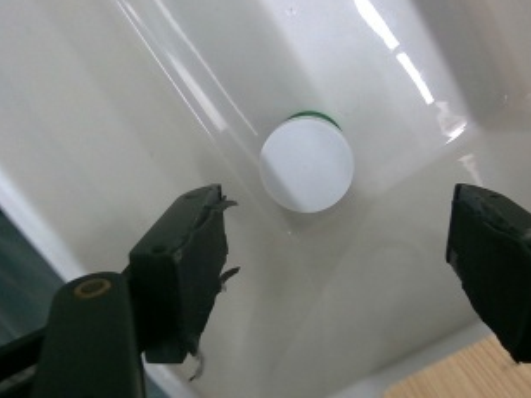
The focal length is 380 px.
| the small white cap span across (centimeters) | 4.1 |
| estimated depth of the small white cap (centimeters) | 16.0 |
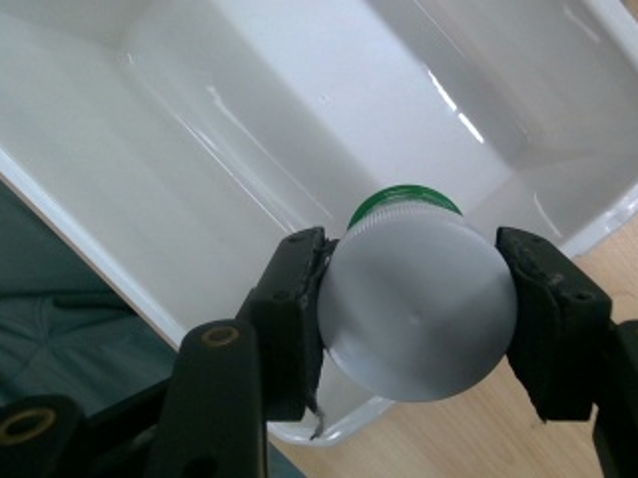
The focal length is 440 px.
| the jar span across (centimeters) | 3.9 |
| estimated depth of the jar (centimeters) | 8.4 |
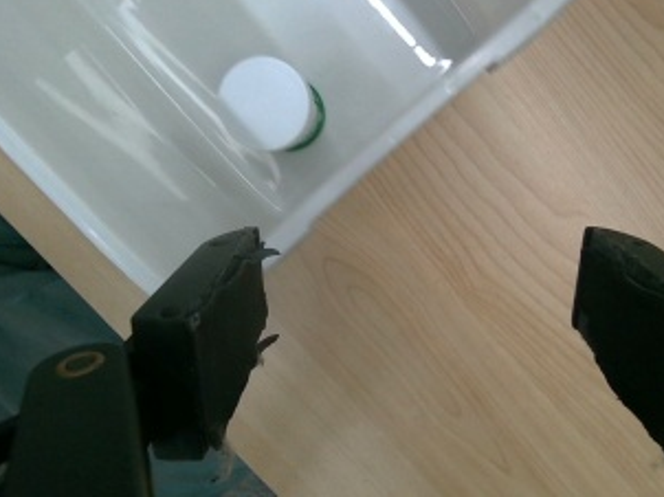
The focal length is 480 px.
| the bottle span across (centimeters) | 3.5 |
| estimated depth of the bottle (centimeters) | 20.9 |
